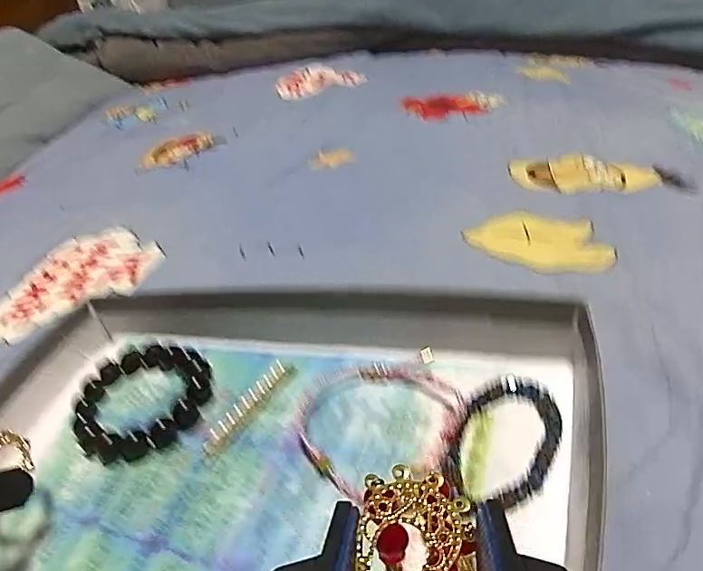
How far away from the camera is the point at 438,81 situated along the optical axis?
31.51 inches

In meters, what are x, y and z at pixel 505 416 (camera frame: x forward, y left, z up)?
(0.221, -0.064, -0.054)

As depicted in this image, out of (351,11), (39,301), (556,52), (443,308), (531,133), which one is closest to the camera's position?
(443,308)

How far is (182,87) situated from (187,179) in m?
0.545

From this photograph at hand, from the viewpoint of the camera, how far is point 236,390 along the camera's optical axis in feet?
0.888

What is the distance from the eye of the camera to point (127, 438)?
24.1 centimetres

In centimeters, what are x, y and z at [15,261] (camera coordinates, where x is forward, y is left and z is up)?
(49.0, 33.8, 3.9)

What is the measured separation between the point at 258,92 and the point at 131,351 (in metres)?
0.670

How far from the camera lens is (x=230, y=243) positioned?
419mm

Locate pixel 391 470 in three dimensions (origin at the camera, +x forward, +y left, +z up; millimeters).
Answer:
(210, -15, -72)

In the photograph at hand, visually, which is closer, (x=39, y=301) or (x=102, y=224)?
(x=39, y=301)

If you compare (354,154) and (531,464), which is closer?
(531,464)

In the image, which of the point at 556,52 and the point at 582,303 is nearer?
the point at 582,303

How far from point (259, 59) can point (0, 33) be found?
67.3cm

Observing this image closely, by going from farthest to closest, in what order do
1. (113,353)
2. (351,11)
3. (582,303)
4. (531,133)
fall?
1. (351,11)
2. (531,133)
3. (113,353)
4. (582,303)

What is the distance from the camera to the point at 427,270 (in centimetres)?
33.5

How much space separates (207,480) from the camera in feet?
0.732

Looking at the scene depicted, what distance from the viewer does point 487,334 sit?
0.249 m

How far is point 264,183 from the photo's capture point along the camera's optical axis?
0.520 meters

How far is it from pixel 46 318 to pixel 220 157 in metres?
0.301

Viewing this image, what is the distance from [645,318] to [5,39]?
1385 mm

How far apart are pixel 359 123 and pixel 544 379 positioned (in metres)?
0.484

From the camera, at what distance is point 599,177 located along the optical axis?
43.1cm
